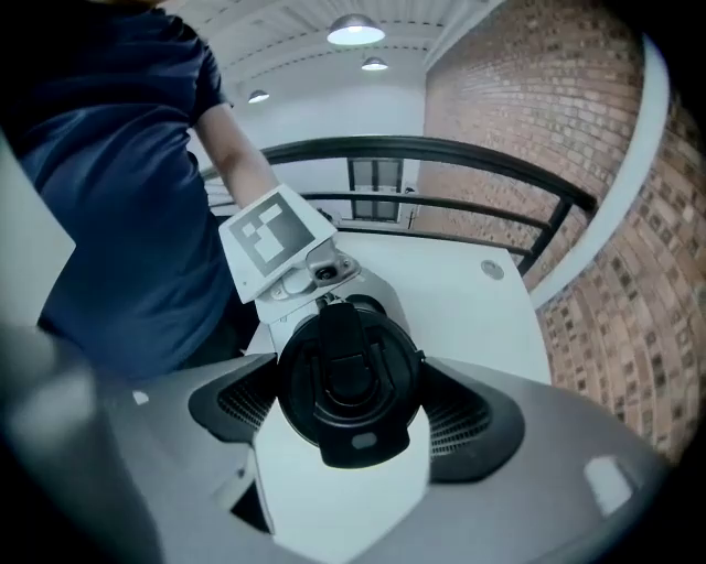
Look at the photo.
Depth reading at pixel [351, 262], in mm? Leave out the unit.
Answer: 152
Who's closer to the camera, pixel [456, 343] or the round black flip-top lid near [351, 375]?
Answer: round black flip-top lid near [351, 375]
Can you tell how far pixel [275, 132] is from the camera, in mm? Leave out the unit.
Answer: 3076
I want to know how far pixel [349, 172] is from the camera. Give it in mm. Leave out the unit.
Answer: 4129
